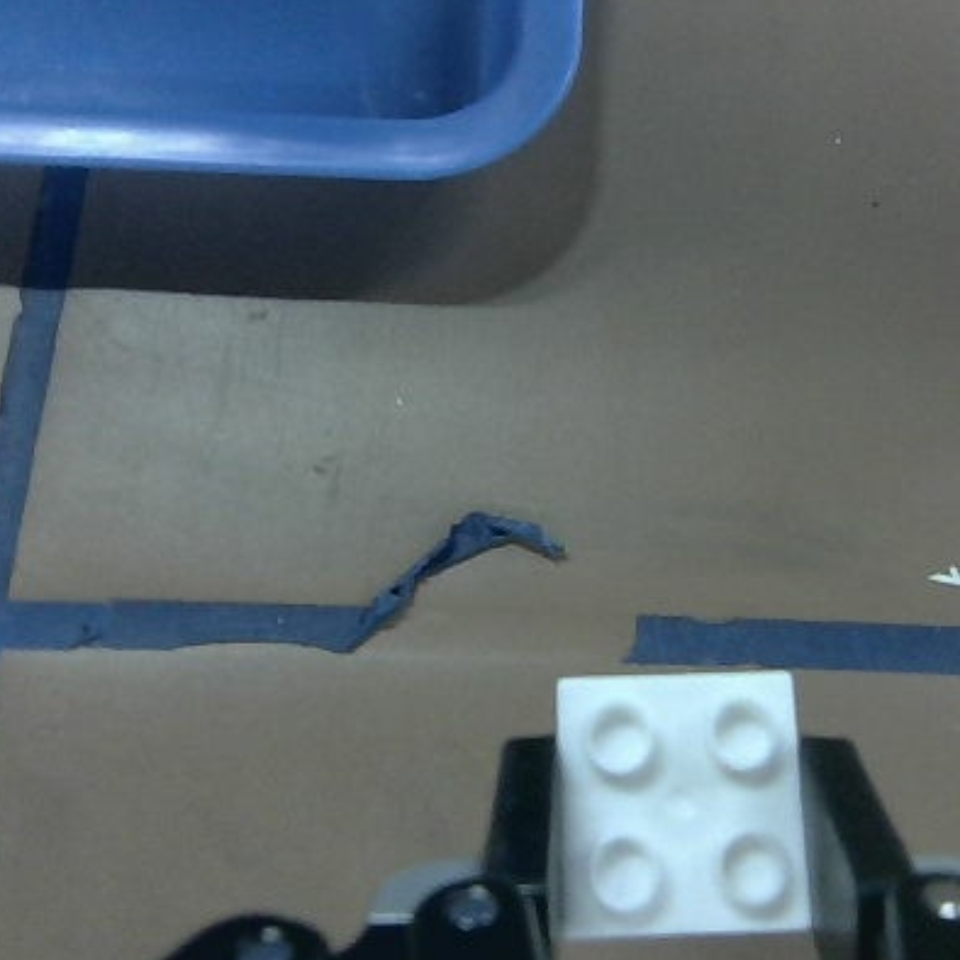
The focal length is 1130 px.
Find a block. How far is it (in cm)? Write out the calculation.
Location: (678, 839)
Opposite edges: (674, 677), (682, 935)
Span in the image = sqrt((682 - 674)^2 + (935 - 677)^2) = 258 px
True span ≈ 3.1 cm
Distance = focal length * true span / span in the image = 1130 * 3.1 / 258 = 13.6 cm
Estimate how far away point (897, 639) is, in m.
0.240
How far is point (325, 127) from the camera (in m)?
0.233
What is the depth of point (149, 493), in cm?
24.1
